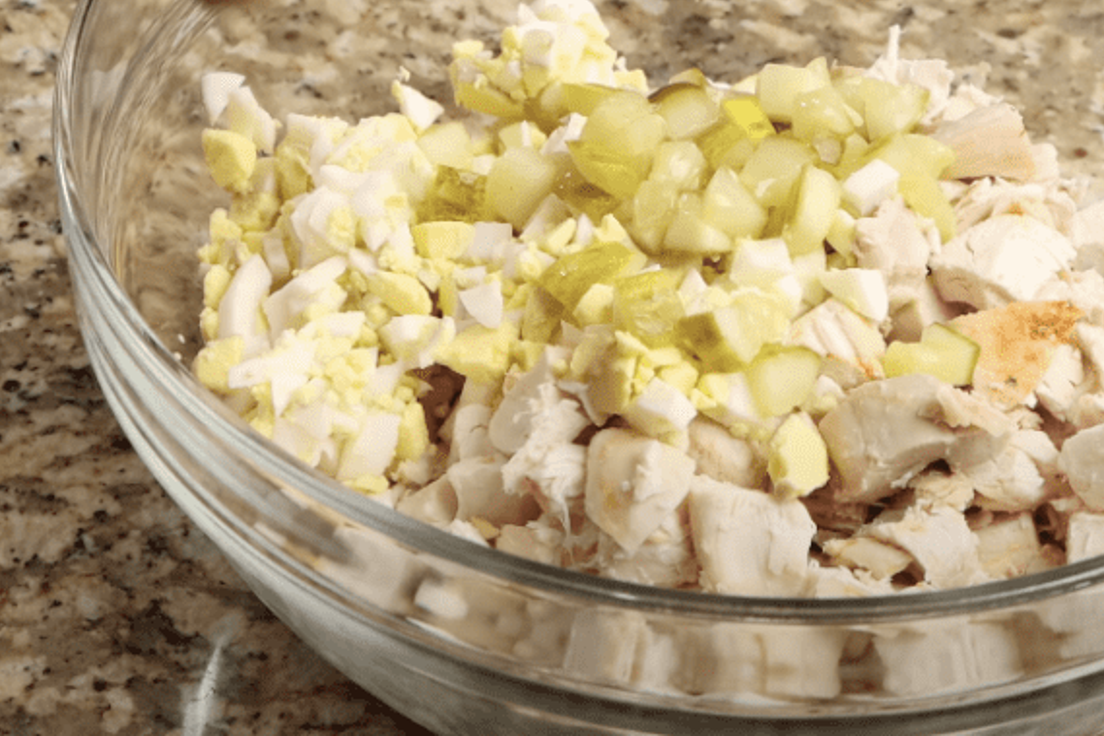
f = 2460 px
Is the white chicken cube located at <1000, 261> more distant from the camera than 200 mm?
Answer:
yes
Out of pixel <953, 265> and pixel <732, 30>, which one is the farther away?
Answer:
pixel <732, 30>
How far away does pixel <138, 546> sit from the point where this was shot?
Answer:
403 mm
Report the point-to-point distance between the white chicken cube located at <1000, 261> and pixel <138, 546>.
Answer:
148 mm
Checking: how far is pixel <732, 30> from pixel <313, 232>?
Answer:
119 mm
